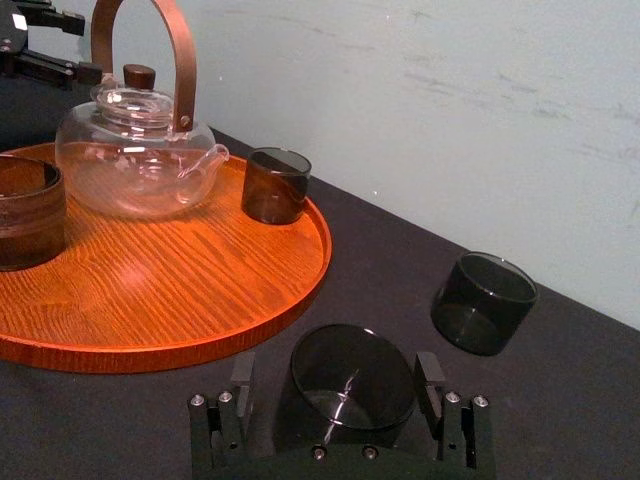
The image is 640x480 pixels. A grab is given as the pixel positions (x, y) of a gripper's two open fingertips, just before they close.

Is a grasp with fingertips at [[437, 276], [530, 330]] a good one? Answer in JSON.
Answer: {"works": true}

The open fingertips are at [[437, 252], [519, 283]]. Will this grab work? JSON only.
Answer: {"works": false, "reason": "misses"}

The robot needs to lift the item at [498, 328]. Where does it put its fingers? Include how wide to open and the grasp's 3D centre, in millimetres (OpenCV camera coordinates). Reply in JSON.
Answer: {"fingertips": [[434, 276], [532, 331]], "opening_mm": 88, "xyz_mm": [134, 48, 330]}

